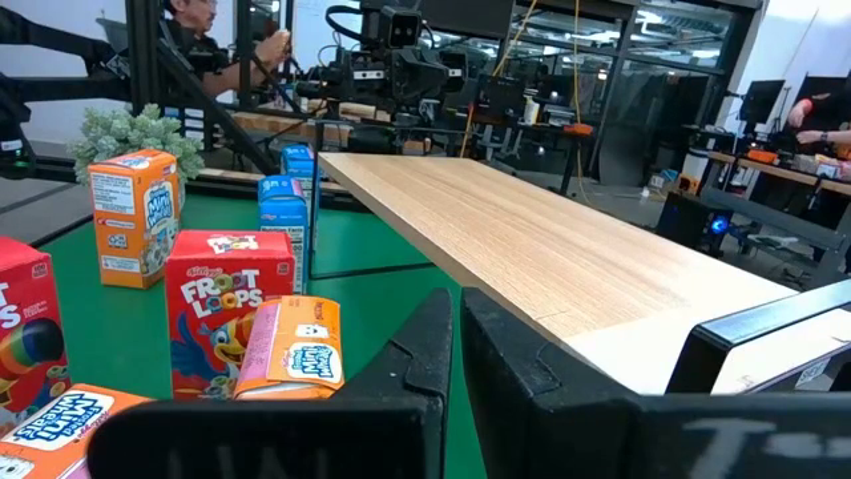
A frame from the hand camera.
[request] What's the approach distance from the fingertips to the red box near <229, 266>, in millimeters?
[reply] roughly 137 mm
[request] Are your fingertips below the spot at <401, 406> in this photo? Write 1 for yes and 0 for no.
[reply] 0
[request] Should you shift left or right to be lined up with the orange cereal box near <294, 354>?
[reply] left
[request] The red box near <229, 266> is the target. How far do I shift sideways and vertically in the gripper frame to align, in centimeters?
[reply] left 12.6 cm, down 5.0 cm
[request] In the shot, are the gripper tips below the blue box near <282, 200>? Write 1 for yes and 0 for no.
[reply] 1
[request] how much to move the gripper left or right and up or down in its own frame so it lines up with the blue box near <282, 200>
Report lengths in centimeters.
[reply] left 13.1 cm, down 4.3 cm
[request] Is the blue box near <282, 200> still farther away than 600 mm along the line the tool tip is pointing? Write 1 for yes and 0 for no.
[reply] 0
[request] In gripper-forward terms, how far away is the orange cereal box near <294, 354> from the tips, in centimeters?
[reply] roughly 4.9 cm
